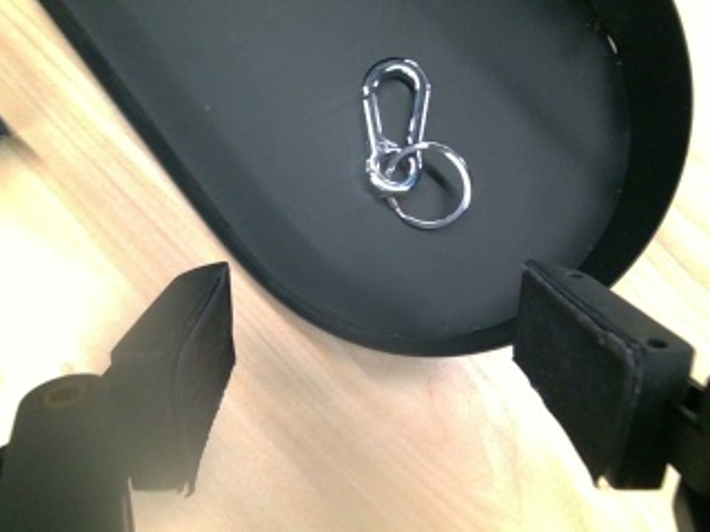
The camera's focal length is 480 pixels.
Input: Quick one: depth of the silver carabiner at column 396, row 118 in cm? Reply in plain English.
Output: 17.4 cm.
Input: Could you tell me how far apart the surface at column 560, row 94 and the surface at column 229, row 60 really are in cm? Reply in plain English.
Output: Somewhere around 11.9 cm.
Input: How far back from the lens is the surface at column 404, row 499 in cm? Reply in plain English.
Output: 17.2 cm from the camera.
